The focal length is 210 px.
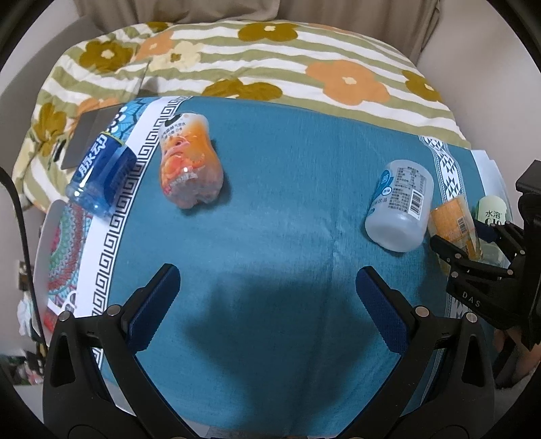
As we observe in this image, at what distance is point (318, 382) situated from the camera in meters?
0.141

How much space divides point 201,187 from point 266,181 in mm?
72

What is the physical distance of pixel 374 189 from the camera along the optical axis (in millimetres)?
216

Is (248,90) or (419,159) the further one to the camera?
(248,90)

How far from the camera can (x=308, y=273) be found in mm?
183

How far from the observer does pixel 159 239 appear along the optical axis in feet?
0.629

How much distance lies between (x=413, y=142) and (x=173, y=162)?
1.047 feet

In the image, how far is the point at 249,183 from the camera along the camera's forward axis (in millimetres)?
216

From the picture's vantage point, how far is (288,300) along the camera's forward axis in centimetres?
17.4

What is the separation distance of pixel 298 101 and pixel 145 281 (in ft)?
1.792

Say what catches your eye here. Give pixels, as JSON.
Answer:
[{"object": "cup", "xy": [455, 221]}]

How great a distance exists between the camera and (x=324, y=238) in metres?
0.195

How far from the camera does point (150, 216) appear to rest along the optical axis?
0.656ft

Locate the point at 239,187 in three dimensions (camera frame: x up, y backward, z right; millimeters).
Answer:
(20, -214, -30)

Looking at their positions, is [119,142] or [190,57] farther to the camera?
[190,57]

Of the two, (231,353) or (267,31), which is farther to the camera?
(267,31)

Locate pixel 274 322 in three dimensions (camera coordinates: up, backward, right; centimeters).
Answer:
(-10.4, -16.6, 0.4)

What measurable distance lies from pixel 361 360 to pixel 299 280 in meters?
0.110
